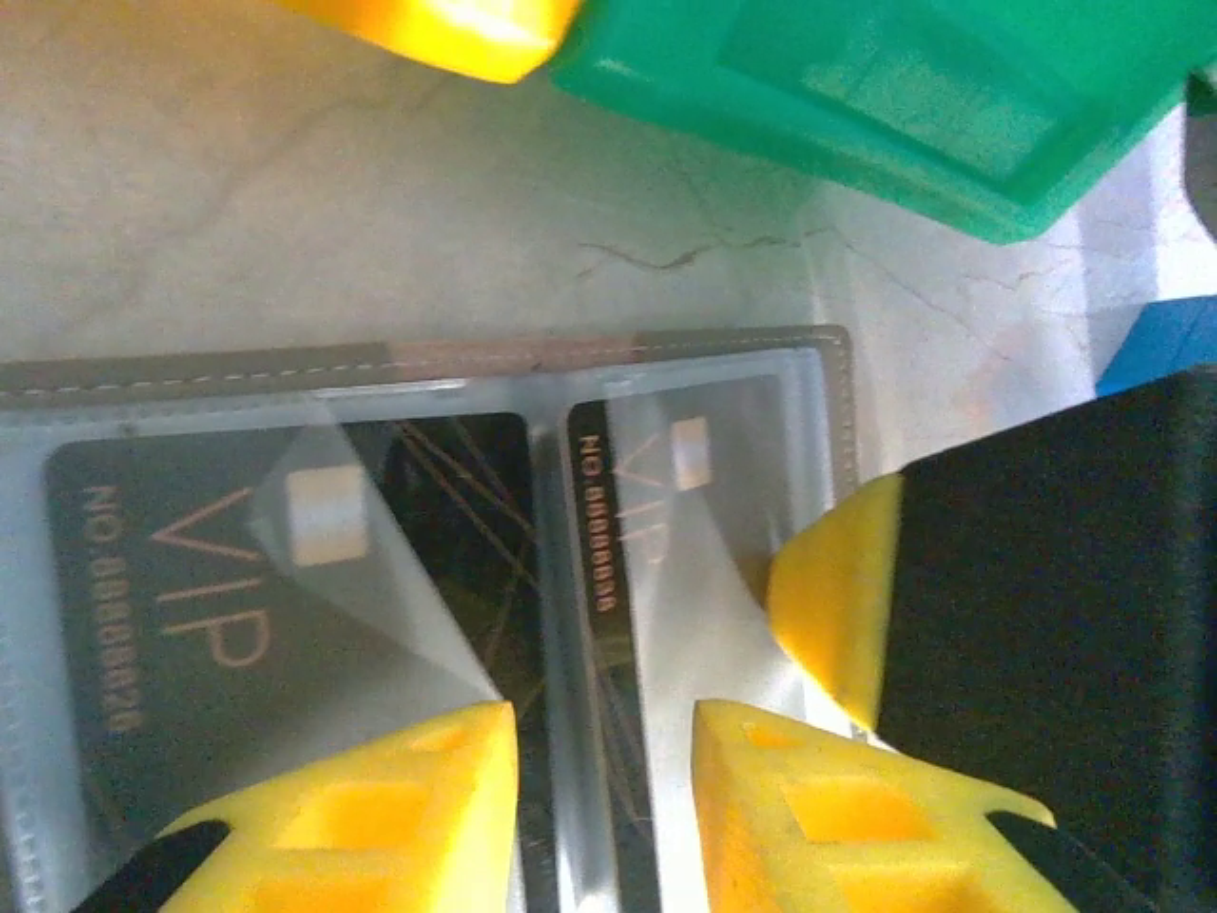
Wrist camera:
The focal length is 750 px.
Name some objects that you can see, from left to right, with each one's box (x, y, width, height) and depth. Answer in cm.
1. clear plastic card holder: [0, 327, 856, 586], 8.2 cm
2. green plastic container: [553, 0, 664, 242], 12.2 cm
3. yellow plastic object: [768, 474, 133, 254], 10.9 cm
4. black and yellow object: [768, 369, 449, 540], 8.7 cm

